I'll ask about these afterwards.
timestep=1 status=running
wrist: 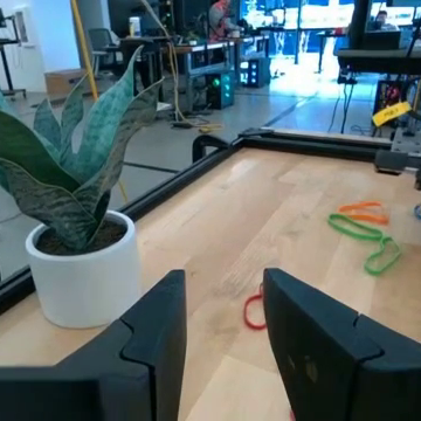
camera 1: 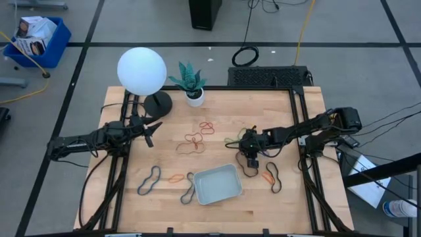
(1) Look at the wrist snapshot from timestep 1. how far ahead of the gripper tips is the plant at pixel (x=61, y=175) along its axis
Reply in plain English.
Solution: 7.0in forward.
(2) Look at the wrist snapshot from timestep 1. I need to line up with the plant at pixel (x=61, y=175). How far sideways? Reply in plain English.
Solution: Close to 4.1in to the left.
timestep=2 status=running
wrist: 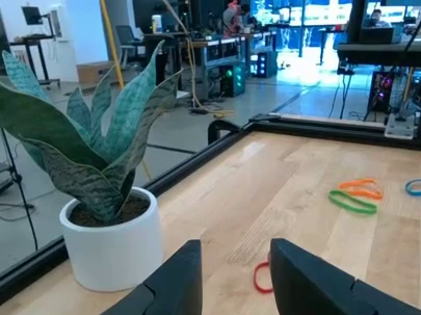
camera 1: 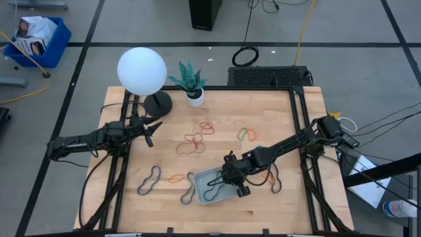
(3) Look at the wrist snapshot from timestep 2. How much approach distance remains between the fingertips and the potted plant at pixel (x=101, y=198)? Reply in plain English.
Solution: About 7.3in, forward only.
